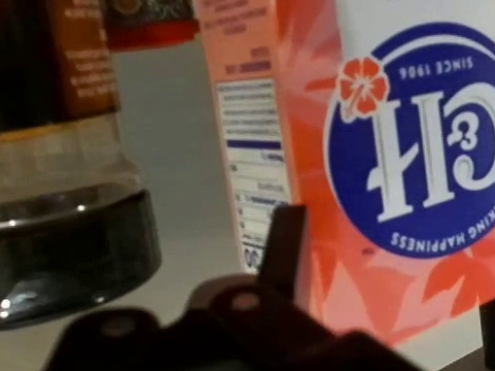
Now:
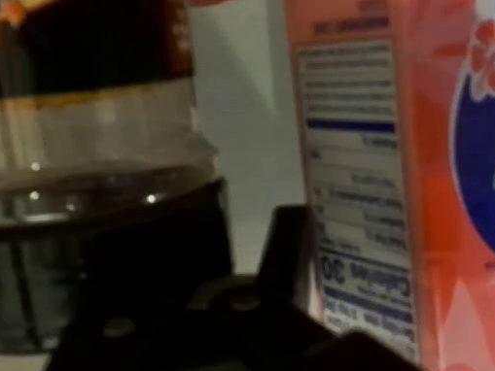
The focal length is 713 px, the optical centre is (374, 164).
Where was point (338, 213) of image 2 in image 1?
[252, 213]
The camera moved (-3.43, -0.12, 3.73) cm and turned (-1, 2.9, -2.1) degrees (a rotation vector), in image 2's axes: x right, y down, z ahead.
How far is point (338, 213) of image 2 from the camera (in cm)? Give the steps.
Same point in image 1: (252, 213)
Lens distortion: small
With the camera's turn undone = (252, 213) rotated by (1, -2.9, 2.1) degrees = (213, 196)
Shift in x = 213 − 338 = -125 px
Pixels from centre = 213 − 374 = -161 px
Depth = (focal length × move right − pixels from centre × move ahead) / shift = (713 × (-3.43) − (-161) × 3.73) / (-125) = (-2445.59 − (-600.53)) / (-125) = -1845.06 / (-125) = 14.8 cm
